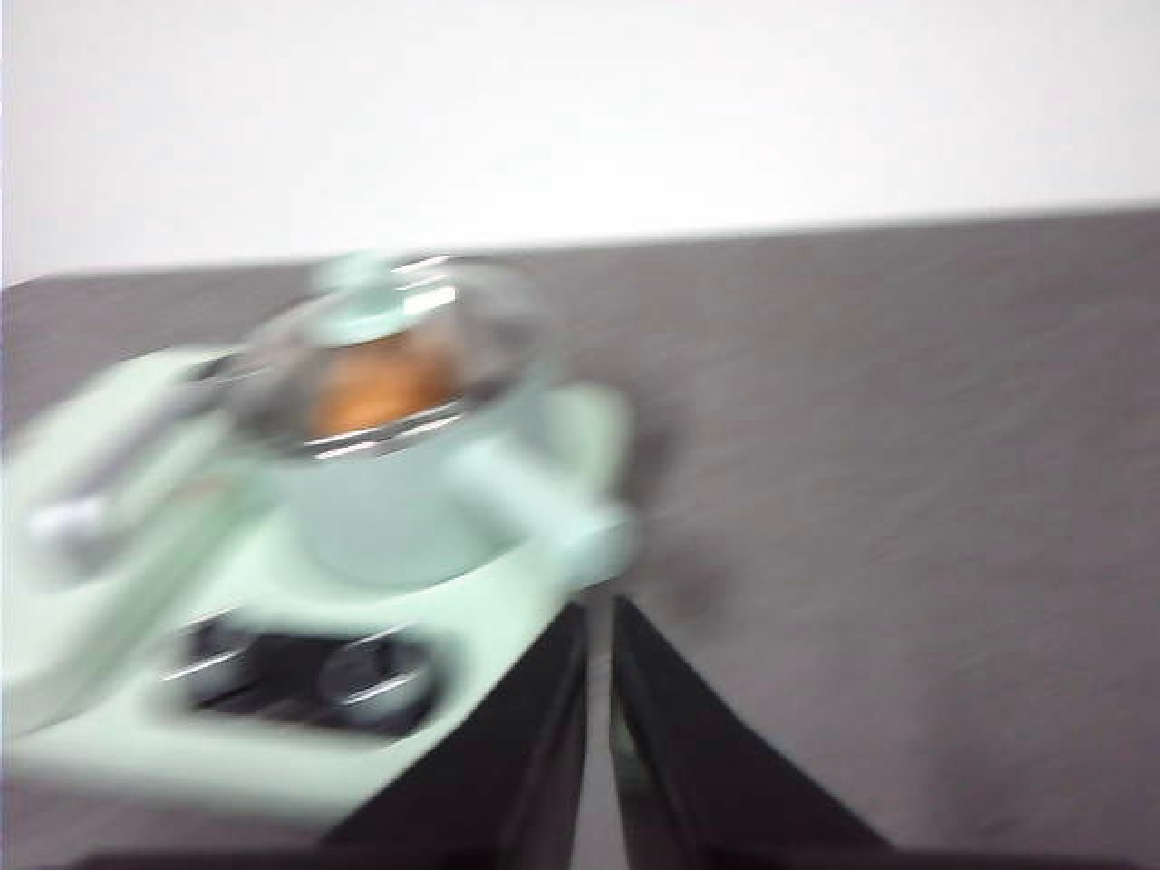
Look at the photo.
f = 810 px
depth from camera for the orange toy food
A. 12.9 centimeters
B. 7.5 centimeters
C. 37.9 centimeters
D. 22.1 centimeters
C

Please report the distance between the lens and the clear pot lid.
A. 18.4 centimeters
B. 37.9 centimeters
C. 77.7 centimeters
B

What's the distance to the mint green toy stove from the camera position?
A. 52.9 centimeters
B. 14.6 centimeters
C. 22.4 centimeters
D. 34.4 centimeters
D

